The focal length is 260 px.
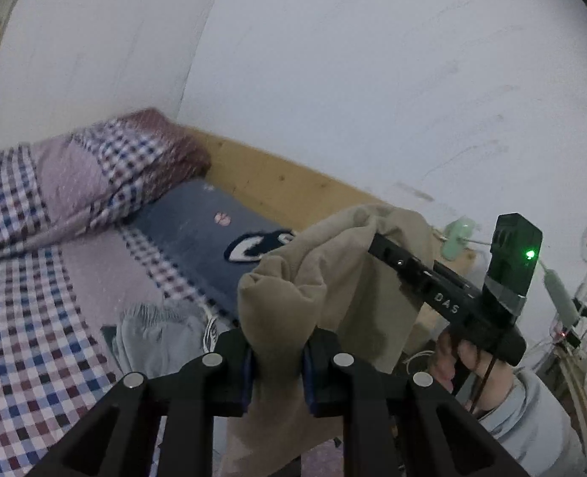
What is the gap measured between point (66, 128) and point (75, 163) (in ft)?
1.36

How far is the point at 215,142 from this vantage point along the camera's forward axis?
106.4 cm

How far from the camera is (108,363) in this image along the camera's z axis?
39.7 cm

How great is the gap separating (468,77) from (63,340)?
1.33 m

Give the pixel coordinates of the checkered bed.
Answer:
[5,331]

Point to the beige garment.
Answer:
(348, 288)

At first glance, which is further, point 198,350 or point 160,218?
point 160,218

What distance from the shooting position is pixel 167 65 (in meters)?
1.04

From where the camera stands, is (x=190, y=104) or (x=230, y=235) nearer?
(x=230, y=235)

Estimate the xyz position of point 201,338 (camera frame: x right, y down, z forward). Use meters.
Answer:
(-0.185, 0.204, 0.480)

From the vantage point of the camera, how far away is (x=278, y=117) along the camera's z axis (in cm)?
96.2

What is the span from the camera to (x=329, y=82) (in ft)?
2.73

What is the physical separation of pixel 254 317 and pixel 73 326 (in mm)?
602

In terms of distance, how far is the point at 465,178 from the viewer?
67.8 centimetres

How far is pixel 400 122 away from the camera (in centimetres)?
74.8

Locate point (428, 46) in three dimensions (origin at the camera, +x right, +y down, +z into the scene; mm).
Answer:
(475, -653, 622)

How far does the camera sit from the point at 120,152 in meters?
0.73

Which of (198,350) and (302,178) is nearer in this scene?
(198,350)

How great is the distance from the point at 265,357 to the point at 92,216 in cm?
87.8
